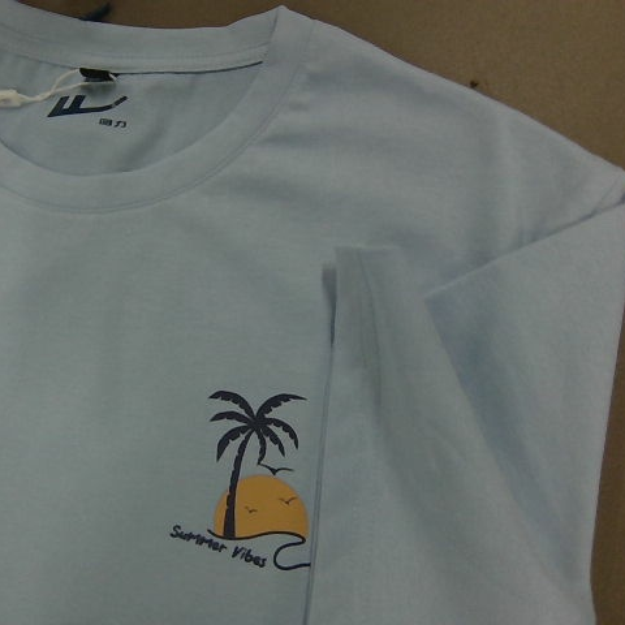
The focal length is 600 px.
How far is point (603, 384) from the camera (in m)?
0.238
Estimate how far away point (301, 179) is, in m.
0.271
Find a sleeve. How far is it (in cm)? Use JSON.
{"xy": [470, 384], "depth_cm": 24.4}
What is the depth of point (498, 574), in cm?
22.1
